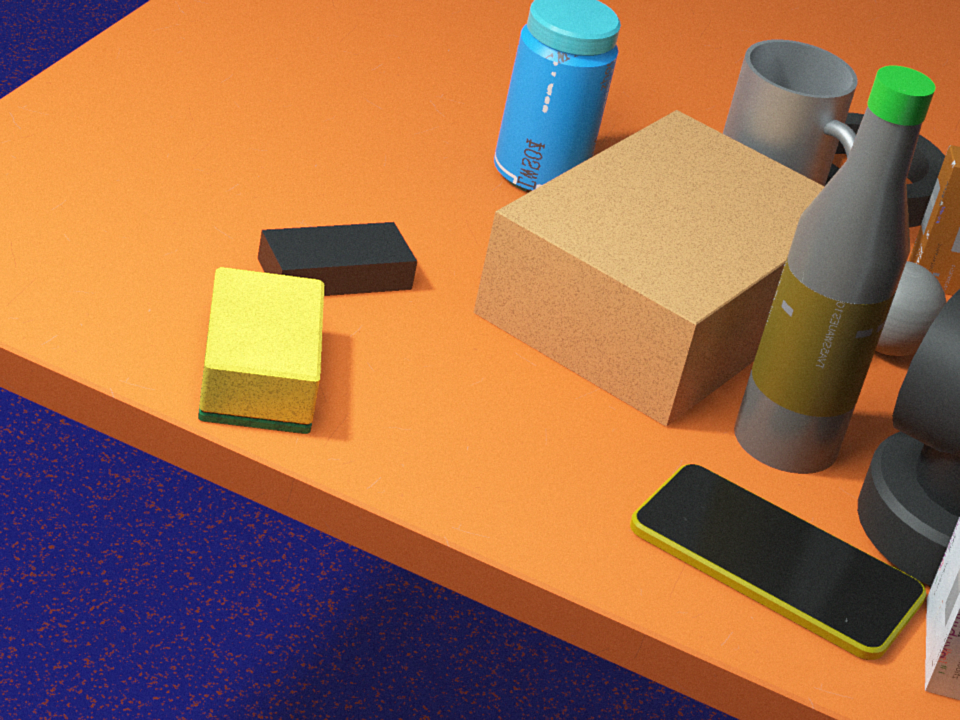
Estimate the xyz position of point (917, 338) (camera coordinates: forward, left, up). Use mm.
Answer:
(1293, -256, 13)

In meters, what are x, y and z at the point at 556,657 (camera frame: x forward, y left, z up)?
(2.269, -0.079, -0.306)

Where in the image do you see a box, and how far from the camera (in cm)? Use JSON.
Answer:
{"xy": [341, 257], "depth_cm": 126.1}

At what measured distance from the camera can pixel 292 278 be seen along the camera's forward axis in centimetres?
120.7

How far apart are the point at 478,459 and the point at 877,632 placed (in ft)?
0.743

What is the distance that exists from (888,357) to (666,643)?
316mm

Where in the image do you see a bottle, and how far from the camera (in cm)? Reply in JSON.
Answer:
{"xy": [836, 289], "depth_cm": 114.1}

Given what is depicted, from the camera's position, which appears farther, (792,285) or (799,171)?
(799,171)

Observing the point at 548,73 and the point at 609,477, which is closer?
the point at 609,477

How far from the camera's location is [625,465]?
118.9 centimetres

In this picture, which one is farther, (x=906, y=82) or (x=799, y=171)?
(x=799, y=171)

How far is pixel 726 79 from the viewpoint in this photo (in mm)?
1572

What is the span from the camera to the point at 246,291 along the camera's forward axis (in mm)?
1189

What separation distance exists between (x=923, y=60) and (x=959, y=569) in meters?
0.671

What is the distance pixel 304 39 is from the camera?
1.507 meters

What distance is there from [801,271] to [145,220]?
1.290 ft

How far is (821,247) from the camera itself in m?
1.135

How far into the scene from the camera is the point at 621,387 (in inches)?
48.47

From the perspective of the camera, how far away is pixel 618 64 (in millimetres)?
1561
